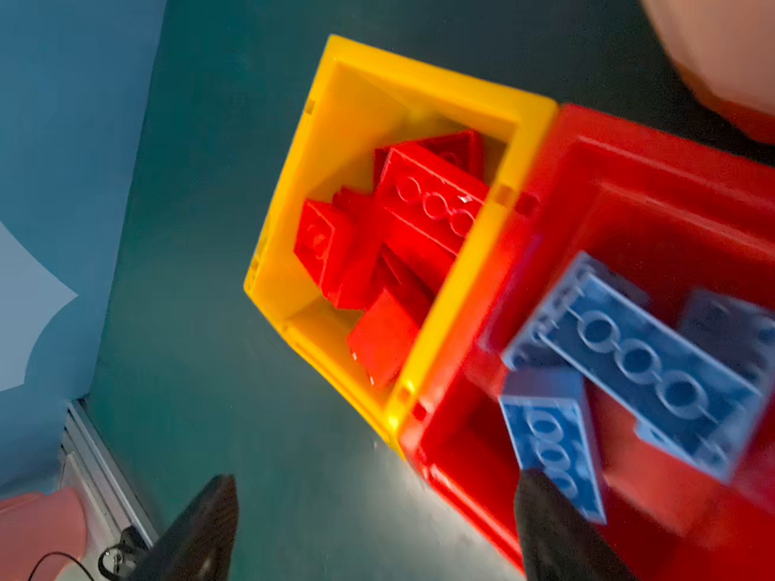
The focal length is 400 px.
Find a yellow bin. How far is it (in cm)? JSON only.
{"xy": [409, 89], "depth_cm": 18.0}
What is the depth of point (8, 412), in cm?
53.2
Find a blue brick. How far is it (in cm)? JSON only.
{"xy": [544, 402], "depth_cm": 16.1}
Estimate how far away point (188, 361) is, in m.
0.40
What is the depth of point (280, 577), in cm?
32.4
